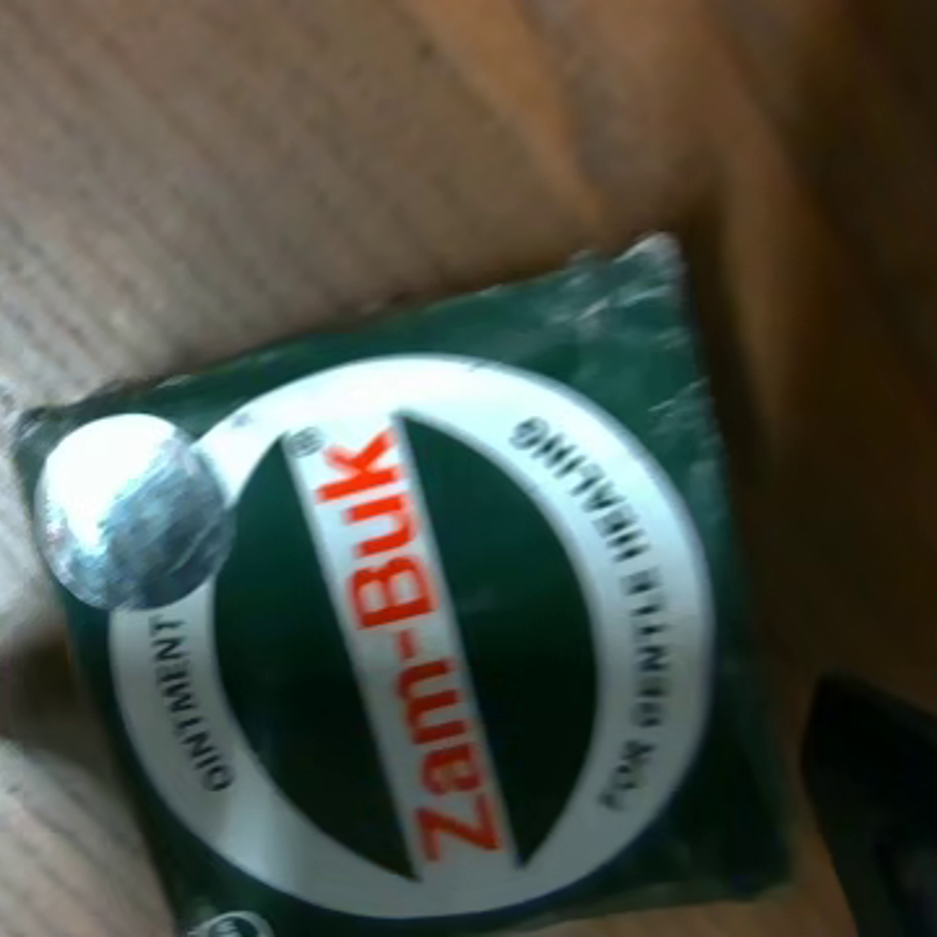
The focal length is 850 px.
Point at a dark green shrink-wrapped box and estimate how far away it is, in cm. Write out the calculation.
Location: (412, 654)
Opposite edges: (113, 731), (735, 558)
Apparent size = √((735 - 113)² + (731 - 558)²) = 646 px
Real size ≈ 6.0 cm
Depth = focal length × real size / apparent size = 850 × 6.0 / 646 = 7.9 cm
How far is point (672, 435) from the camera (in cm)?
7.4
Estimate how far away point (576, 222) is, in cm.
9.5
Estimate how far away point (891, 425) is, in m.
0.098
